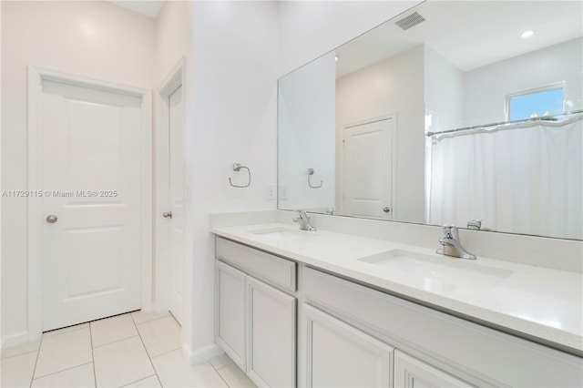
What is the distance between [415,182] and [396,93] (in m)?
0.48

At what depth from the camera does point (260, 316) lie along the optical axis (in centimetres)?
140

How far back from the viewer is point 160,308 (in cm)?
248

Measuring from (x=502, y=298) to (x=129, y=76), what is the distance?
2916mm

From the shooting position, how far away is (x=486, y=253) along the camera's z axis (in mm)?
1080

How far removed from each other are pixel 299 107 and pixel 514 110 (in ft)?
4.39

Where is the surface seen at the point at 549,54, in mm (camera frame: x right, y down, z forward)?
(939, -509, 983)

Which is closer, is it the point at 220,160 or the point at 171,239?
the point at 220,160

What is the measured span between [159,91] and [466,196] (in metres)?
2.43

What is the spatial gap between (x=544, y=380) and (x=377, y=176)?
3.54 ft

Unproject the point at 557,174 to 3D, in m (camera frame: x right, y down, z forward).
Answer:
(0.95, -0.07, 0.96)

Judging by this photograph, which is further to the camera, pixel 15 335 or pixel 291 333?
pixel 15 335

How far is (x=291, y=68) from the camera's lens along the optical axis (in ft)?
6.81

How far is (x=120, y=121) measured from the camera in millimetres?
2404

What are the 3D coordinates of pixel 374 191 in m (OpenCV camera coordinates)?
(0.47, -0.01, 1.54)

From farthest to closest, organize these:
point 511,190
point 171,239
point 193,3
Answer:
1. point 171,239
2. point 193,3
3. point 511,190

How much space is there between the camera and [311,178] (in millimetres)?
1988

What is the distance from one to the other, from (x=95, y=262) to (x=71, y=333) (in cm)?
54

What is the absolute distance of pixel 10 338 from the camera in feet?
6.28

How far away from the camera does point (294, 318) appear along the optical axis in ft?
3.94

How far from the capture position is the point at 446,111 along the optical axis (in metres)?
1.24

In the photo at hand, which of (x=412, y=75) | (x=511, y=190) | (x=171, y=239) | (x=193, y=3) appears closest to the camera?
(x=511, y=190)

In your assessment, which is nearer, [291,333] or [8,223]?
[291,333]
